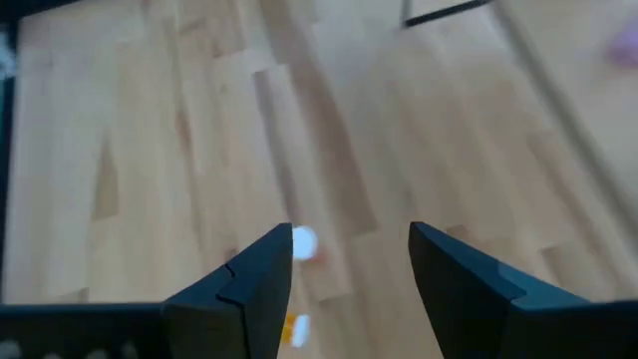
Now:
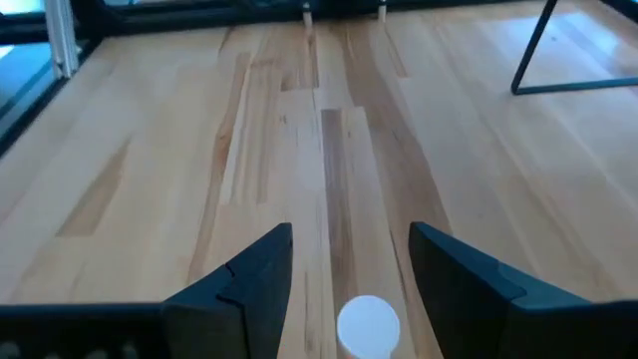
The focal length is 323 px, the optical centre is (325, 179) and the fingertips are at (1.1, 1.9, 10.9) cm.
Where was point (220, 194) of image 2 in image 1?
[195, 167]
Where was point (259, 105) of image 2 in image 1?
[199, 76]
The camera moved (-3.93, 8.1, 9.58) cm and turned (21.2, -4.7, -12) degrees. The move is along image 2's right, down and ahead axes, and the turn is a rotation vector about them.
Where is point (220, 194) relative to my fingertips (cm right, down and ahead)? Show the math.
In image 1: (195, 167)
Lens distortion: small
Without the rotation = (195, 167) rotated by (-21.2, 4.7, 12) degrees = (213, 263)
Parallax in y = 263 − 194 = 69 px
Pixels from centre = 263 − 179 = 84 px
Depth = (focal length × move down − pixels from centre × move ahead) / parallax = (323 × 8.1 − 84 × 9.58) / 69 = (2616.3 − 804.72) / 69 = 1811.58 / 69 = 26.3 cm
Right of the camera = (x − centre x) × depth / focal length = (220 − 325) × 26.3 / 323 = -8.5 cm
Down from the camera = (y − centre y) × depth / focal length = (194 − 179) × 26.3 / 323 = 1.2 cm
Offset = (right, down, depth) − fingertips = (-8.5, 1.2, 26.3) − (1.1, 1.9, 10.9) = (-9.6, -0.7, 15.4) cm
Between the fingers? no
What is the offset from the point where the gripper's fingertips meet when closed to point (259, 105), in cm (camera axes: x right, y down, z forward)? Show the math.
In image 1: (199, 76)
Lens distortion: small
Without the rotation = (199, 76) rotated by (-21.2, 4.7, 12) degrees = (245, 180)
Parallax in y = 180 − 105 = 75 px
Pixels from centre = 180 − 179 = 1 px
Depth = (focal length × move down − pixels from centre × move ahead) / parallax = (323 × 8.1 − 1 × 9.58) / 75 = (2616.3 − 9.58) / 75 = 2606.72 / 75 = 34.8 cm
Right of the camera = (x − centre x) × depth / focal length = (259 − 325) × 34.8 / 323 = -7.1 cm
Down from the camera = (y − centre y) × depth / focal length = (105 − 179) × 34.8 / 323 = -8.0 cm
Offset = (right, down, depth) − fingertips = (-7.1, -8.0, 34.8) − (1.1, 1.9, 10.9) = (-8.2, -9.9, 23.9) cm
Between the fingers? no
